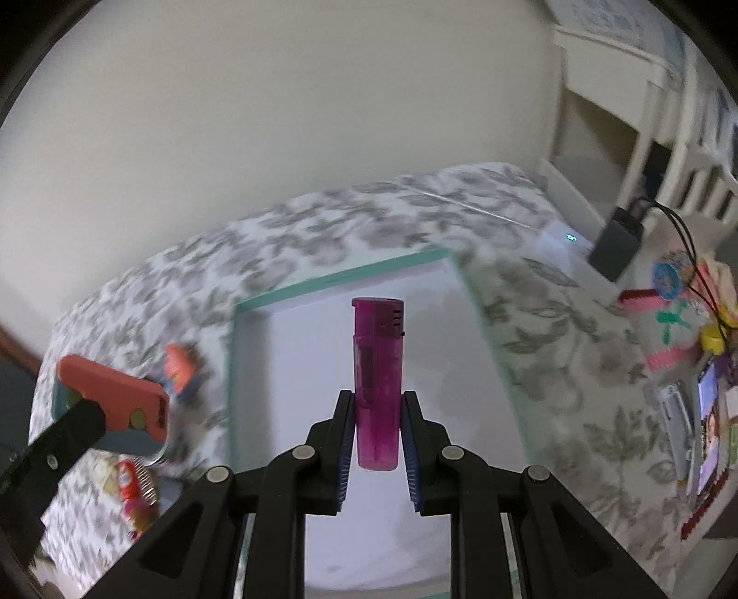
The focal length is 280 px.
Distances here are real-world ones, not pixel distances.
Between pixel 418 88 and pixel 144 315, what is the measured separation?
0.54 meters

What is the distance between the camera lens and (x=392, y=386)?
113 mm

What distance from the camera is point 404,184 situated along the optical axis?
15.14 inches

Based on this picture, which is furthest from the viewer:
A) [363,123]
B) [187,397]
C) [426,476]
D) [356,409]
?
[363,123]

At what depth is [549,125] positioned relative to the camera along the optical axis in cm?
33.6

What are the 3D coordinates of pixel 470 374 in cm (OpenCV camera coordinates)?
(8.2, 4.2, 23.0)

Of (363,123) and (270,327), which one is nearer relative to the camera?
(270,327)

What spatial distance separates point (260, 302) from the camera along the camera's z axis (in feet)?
0.92

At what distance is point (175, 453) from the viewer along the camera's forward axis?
226 mm

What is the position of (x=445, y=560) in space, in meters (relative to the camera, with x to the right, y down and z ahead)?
(0.054, 0.179, 0.156)

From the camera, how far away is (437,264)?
0.925ft

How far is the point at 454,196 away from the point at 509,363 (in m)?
0.25

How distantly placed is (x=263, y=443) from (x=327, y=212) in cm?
30.4

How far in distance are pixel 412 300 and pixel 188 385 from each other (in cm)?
25.4

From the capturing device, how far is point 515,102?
1.025ft

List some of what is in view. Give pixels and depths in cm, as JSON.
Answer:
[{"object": "magenta lighter", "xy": [377, 369], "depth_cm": 11.2}]

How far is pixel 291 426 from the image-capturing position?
0.754 ft

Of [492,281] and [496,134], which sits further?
[496,134]
